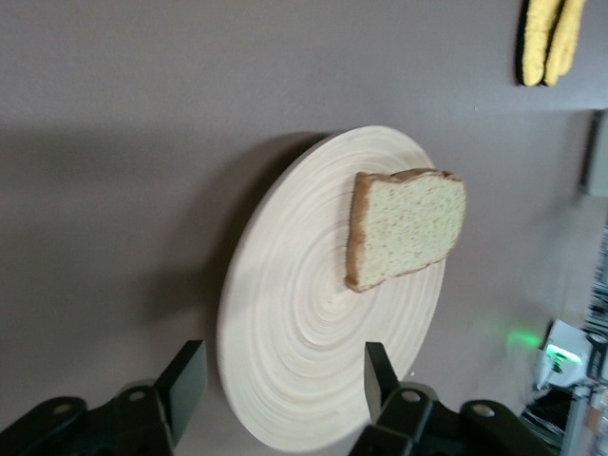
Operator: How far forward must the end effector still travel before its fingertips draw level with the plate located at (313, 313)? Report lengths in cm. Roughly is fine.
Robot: Around 18 centimeters
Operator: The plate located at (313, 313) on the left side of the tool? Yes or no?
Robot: No
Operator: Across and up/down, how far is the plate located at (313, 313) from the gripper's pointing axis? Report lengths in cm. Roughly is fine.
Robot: Right: 2 centimeters and down: 3 centimeters
